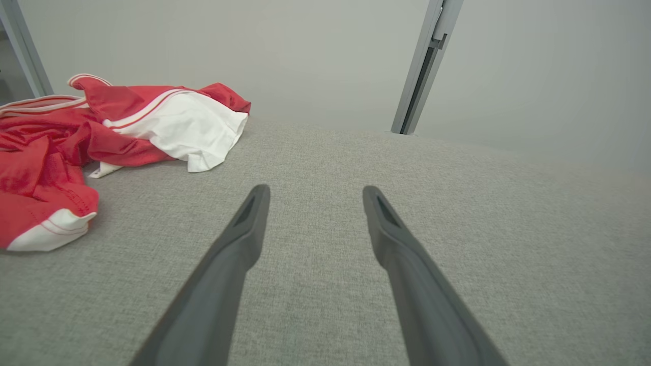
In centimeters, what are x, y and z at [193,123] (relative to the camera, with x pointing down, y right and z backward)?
(-5.8, -15.0, -27.8)

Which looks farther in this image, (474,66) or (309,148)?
(474,66)

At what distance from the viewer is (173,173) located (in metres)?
0.254

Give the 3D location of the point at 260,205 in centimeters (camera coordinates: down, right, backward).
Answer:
(1.1, -2.4, -8.9)

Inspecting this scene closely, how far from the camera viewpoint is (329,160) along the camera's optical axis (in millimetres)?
308

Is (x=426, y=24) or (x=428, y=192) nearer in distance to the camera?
(x=428, y=192)

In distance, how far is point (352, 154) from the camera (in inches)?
12.89

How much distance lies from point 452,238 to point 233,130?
11.03 inches

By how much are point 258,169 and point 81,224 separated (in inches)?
5.95

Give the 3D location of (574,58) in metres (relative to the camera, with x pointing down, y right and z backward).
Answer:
(-0.296, 0.628, -0.592)

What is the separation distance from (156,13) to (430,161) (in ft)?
2.330

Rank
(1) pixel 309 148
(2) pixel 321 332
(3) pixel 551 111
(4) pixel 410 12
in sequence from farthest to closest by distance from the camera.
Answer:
(3) pixel 551 111, (4) pixel 410 12, (1) pixel 309 148, (2) pixel 321 332

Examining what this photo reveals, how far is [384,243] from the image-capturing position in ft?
0.262

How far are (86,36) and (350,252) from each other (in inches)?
34.60

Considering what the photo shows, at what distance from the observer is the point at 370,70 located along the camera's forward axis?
636mm

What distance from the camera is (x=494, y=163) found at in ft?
1.180

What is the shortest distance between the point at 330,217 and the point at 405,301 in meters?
0.161

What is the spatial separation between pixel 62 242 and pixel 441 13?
2.449 ft

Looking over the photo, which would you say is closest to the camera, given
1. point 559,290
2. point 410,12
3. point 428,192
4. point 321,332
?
point 321,332

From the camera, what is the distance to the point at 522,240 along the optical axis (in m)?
0.227

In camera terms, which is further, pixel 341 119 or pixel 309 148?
pixel 341 119

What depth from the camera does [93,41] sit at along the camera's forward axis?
617mm

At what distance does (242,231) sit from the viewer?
79 mm
